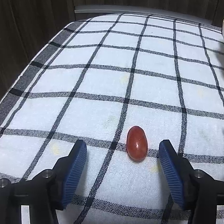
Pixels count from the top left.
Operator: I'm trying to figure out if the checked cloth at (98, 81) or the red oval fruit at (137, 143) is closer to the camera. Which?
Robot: the red oval fruit
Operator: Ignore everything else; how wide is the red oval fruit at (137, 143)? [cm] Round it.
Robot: 2 cm
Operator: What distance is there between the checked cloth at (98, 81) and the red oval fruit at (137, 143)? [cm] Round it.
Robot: 10 cm
